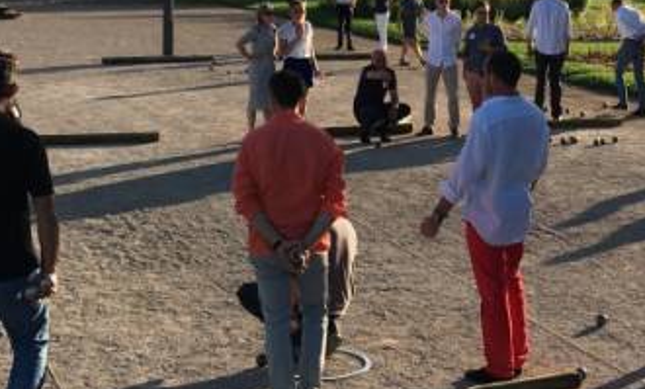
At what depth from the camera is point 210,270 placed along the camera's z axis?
952 cm

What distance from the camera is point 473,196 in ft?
21.8

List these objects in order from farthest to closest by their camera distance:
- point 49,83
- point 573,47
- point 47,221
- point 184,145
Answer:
1. point 573,47
2. point 49,83
3. point 184,145
4. point 47,221

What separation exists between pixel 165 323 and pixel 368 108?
6.80 metres

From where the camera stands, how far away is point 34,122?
54.3ft

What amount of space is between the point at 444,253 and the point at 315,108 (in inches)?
326

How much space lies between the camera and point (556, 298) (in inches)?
343

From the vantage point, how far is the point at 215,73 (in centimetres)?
2225

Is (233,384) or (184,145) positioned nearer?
(233,384)

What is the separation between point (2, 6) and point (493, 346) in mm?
31832

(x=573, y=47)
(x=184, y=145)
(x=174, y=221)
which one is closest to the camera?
(x=174, y=221)

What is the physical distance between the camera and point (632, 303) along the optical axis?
857 centimetres

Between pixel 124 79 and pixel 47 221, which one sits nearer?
pixel 47 221

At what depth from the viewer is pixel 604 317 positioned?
8.18 m

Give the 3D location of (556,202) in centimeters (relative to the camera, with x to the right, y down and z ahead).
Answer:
(221, 8, 1182)

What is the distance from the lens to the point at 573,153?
47.1ft

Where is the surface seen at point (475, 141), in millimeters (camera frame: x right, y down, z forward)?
(799, -274, 6537)

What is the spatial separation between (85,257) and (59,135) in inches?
198

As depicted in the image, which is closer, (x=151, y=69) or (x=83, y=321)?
(x=83, y=321)

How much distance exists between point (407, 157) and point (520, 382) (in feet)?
24.8

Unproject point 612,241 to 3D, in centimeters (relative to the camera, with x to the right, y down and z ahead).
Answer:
(240, 39, 1032)

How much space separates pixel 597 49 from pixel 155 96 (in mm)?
11005

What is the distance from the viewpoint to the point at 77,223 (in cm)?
1100
